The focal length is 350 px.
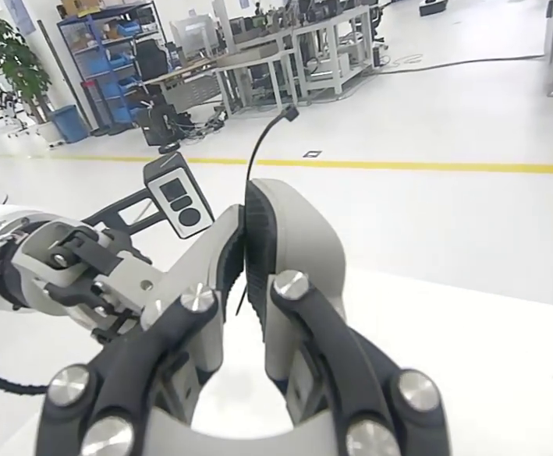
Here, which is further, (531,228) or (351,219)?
(351,219)

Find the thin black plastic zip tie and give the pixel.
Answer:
(271, 127)

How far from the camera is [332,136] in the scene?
9.740 feet

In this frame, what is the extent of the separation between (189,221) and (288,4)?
4.190 metres

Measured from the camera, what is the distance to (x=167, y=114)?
3.661 metres

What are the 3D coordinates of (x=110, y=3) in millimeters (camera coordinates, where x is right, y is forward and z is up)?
(-2110, 3983, 2856)

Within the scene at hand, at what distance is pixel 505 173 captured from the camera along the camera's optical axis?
78.11 inches

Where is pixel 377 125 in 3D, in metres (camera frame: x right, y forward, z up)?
(0.823, 2.924, 0.875)

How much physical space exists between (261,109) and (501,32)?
2.950 m

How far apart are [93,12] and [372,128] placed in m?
3.614

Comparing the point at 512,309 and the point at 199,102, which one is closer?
the point at 512,309

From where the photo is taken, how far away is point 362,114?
323.3 cm

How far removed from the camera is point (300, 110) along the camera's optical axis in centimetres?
375.9

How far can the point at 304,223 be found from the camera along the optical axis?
0.101 meters

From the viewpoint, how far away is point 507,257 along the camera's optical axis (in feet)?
4.923

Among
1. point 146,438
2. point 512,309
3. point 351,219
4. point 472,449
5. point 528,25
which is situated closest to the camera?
point 146,438

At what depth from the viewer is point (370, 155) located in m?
2.509

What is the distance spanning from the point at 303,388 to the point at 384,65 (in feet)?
16.003
